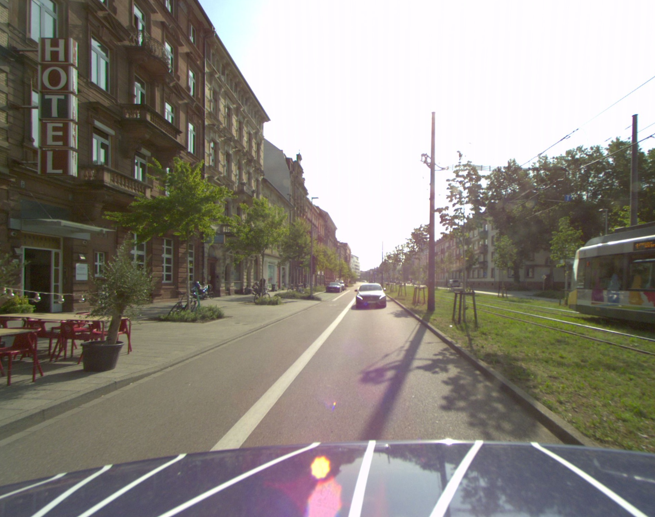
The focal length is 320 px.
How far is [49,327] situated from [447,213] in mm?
10174

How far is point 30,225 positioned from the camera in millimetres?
12166

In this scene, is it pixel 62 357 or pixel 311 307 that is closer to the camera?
pixel 62 357

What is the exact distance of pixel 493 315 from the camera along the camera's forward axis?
46.0 ft

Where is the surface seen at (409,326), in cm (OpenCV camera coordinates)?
(304, 246, 1104)

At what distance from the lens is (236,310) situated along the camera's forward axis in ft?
55.7

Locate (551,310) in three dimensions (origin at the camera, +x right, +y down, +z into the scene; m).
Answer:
(13.32, 3.01, 16.79)

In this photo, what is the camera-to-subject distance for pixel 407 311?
605 inches

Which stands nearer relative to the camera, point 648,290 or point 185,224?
point 648,290

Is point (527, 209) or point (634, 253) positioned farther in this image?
point (527, 209)

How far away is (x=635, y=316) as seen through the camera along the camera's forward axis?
8636mm

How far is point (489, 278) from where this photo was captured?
59664mm

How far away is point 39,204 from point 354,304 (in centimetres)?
1595

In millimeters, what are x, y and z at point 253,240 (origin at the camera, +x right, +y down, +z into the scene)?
(-4434, -1071, 21050)

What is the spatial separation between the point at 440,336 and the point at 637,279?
26.6 feet

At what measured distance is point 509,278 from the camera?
5446 centimetres

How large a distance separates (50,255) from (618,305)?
20576 millimetres

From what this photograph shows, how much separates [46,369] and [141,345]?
7.80ft

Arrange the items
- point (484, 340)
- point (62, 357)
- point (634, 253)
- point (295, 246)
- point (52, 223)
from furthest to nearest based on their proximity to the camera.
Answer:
1. point (295, 246)
2. point (52, 223)
3. point (634, 253)
4. point (484, 340)
5. point (62, 357)

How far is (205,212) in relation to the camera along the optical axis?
37.7 feet

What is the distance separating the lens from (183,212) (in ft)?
38.8

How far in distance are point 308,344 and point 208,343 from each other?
2.64 meters

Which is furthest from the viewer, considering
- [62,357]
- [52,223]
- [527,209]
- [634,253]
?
[527,209]
